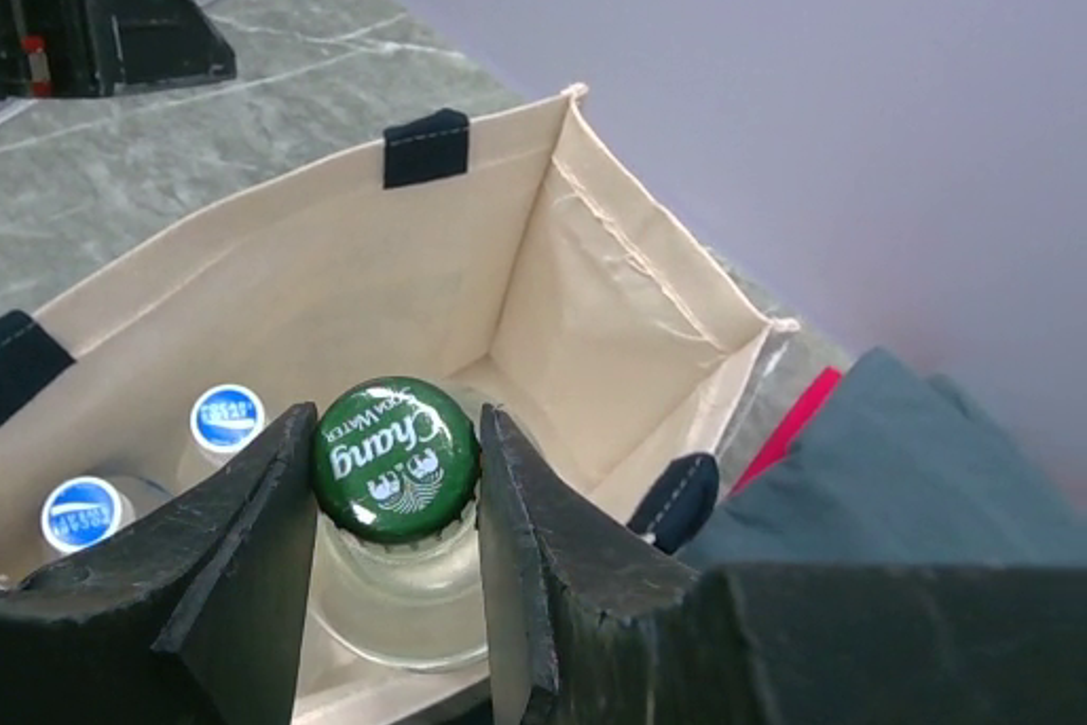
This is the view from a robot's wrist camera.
(1) Suppose the image is cut down the middle and the two halves trade places. Would the blue label located at x=229, y=413 then sit in the left-hand half?
Solution: no
(2) As a diptych made by cutting this image in two, which panel omits the blue label located at x=229, y=413, left or right?
Solution: right
